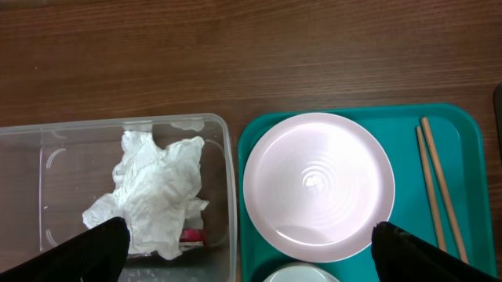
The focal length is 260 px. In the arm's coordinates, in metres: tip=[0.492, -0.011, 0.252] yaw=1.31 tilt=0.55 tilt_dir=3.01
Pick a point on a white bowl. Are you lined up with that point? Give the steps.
White bowl: at (319, 192)
Spot straight below the gripper: (265, 184)
Gap right in the picture: about 0.072 m
Gap up in the picture: about -0.010 m
Picture right, in the arm's axes = (cos(yaw), sin(yaw)) = (cos(1.31), sin(1.31)) = (0.258, 0.966)
Picture up, in the arm's axes = (-sin(yaw), cos(yaw)) = (-0.966, 0.258)
Move = gap right * picture right + gap up * picture up = 0.072 * (0.258, 0.966) + (-0.010) * (-0.966, 0.258) = (0.028, 0.067) m
Target = tip + move = (0.492, -0.011) + (0.028, 0.067) = (0.520, 0.056) m
Length of the move = sqrt(0.028^2 + 0.067^2) = 0.073 m
Lined up (within 0.02 m)? 0.073 >= 0.02, so no
